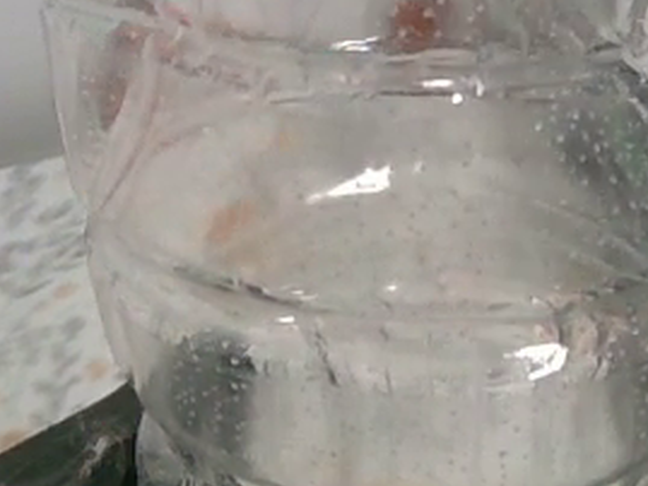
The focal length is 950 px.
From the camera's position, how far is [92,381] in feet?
2.080

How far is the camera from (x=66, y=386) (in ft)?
2.089

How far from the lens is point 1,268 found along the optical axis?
0.742 meters

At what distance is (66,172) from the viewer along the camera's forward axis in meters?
0.807

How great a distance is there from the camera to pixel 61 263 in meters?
0.728

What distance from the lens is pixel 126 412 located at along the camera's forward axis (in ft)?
0.364
